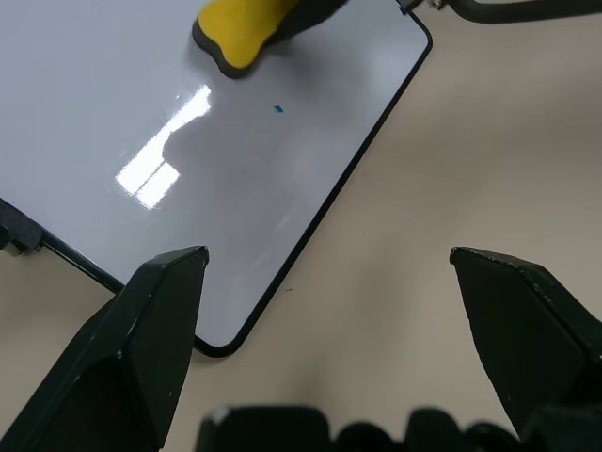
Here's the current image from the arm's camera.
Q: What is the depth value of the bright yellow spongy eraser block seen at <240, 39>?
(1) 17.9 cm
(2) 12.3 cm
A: 1
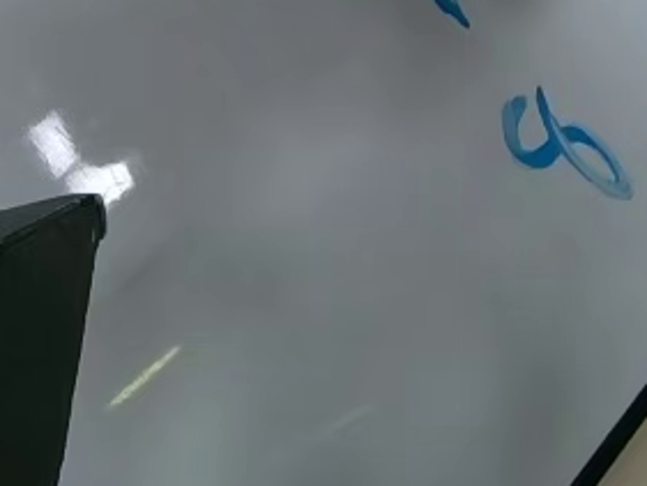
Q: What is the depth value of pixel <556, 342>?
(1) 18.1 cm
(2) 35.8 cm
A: 1
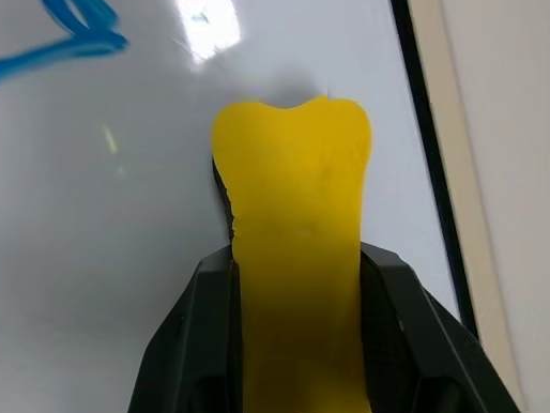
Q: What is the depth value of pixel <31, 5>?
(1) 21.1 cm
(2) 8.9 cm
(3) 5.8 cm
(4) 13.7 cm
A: 2
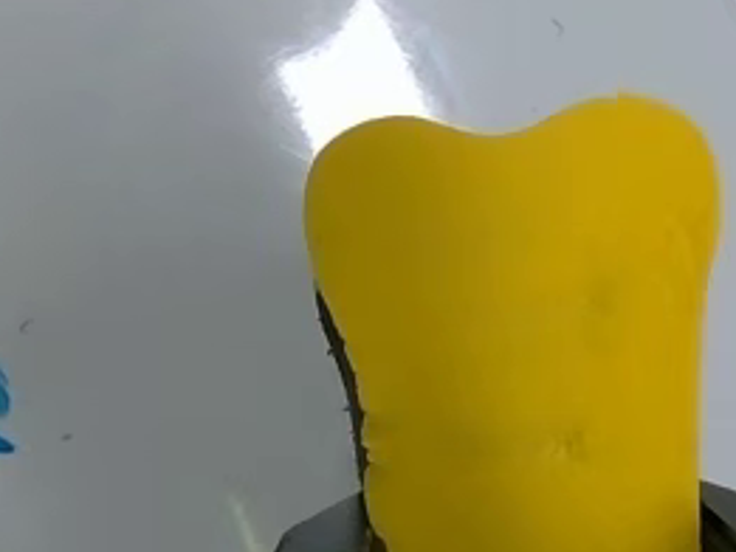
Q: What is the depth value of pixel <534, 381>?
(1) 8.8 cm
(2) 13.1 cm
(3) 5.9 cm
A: 1
